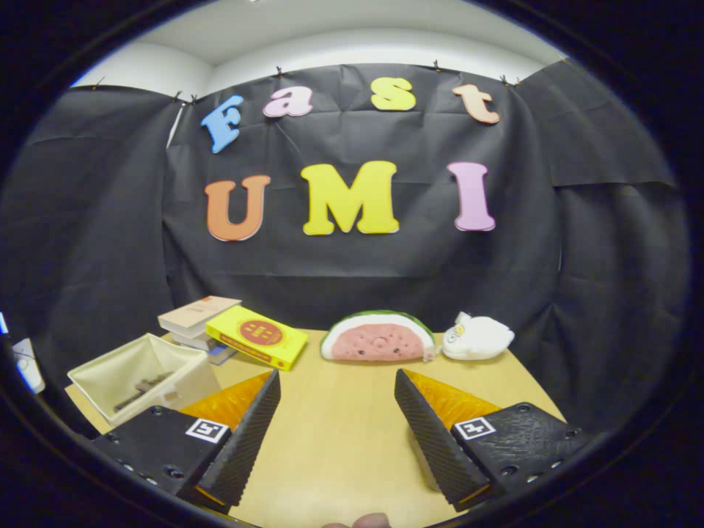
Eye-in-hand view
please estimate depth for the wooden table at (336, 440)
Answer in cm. Around 30 cm.
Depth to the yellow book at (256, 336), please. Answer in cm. Around 58 cm.
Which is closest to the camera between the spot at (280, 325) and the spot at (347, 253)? The spot at (280, 325).
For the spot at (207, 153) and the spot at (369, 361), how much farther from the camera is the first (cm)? Around 29 cm.
